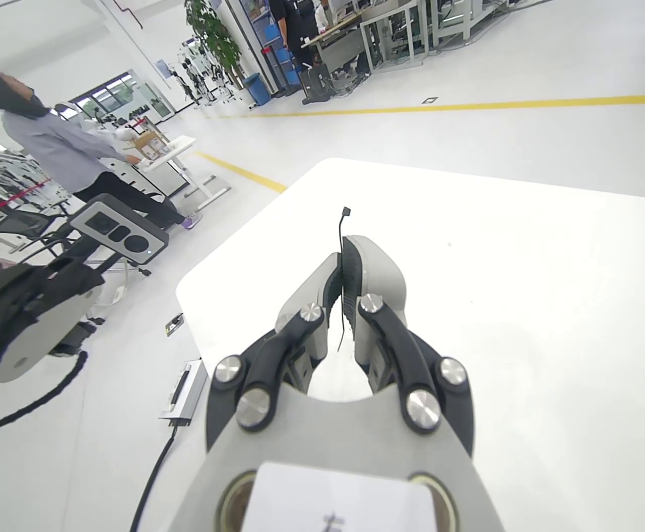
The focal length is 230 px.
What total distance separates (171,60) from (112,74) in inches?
46.51

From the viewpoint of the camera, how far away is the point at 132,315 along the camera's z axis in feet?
5.769

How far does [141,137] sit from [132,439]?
256.2 cm

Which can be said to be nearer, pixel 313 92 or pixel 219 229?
pixel 219 229

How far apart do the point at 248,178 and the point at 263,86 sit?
2.978m

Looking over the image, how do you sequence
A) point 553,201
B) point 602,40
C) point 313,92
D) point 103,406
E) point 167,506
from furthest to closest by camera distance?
point 313,92
point 602,40
point 103,406
point 167,506
point 553,201

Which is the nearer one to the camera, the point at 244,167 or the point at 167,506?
the point at 167,506

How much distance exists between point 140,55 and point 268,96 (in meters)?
2.887

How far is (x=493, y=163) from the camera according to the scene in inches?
58.00

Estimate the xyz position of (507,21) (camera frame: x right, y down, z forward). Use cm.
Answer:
(205.7, -283.2, 278.6)

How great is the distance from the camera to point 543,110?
5.211ft

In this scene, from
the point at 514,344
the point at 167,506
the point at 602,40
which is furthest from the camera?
the point at 602,40

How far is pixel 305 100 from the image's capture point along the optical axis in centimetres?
384.7

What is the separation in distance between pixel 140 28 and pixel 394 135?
20.418 ft

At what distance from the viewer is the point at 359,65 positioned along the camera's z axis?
3.587 m

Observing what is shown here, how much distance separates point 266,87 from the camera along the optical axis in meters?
4.485

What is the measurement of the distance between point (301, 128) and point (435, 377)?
3618 millimetres

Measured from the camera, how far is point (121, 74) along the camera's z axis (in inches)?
184.39

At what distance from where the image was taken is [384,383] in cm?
7.6

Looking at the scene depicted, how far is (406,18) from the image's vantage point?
2.918 metres

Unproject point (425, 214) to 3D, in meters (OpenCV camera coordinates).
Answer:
(0.159, -0.066, 0.430)

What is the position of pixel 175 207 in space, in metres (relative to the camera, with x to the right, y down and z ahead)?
(-1.948, -0.486, 2.616)

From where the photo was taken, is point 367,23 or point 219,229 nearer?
point 219,229
